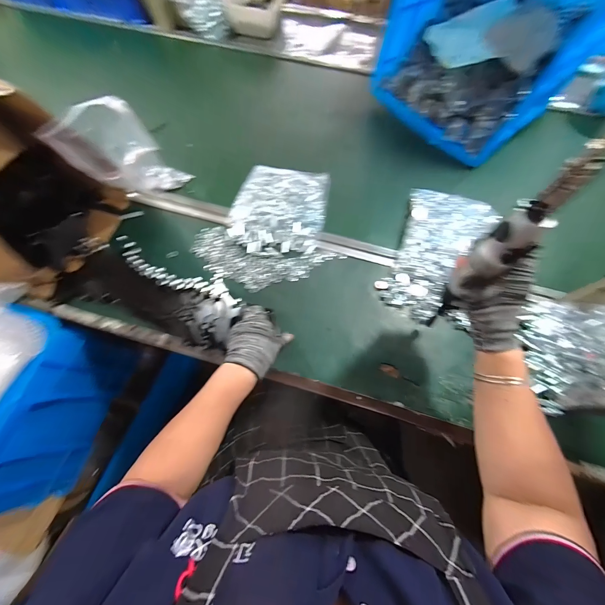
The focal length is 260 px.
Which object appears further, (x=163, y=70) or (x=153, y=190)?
(x=163, y=70)

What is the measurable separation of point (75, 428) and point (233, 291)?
470 mm

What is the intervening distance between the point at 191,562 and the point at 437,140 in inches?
34.80

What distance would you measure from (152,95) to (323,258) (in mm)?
1163

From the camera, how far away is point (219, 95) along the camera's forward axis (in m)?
1.15

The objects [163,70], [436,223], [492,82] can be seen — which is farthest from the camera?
[163,70]

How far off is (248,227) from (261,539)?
509mm

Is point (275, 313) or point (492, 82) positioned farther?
point (492, 82)

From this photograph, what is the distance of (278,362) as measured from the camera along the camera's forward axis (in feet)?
1.59

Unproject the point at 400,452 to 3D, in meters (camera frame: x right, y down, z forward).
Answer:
(0.204, 0.314, 0.544)

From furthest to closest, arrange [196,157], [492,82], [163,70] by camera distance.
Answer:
1. [196,157]
2. [163,70]
3. [492,82]

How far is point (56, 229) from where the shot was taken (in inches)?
20.47

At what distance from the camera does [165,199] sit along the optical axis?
23.66 inches

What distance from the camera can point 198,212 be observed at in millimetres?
600

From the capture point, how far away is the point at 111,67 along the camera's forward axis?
1.01 m

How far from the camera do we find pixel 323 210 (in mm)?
581

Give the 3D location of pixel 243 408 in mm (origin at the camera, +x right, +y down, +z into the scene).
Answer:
(-136, 243, 598)

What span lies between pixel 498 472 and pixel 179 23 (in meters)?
1.43

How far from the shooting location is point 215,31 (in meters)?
0.86

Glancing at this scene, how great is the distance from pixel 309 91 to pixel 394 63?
10.01 inches

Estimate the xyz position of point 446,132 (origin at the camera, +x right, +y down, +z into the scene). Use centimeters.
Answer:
(36.9, -43.5, 66.6)

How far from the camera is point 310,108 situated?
0.82 metres
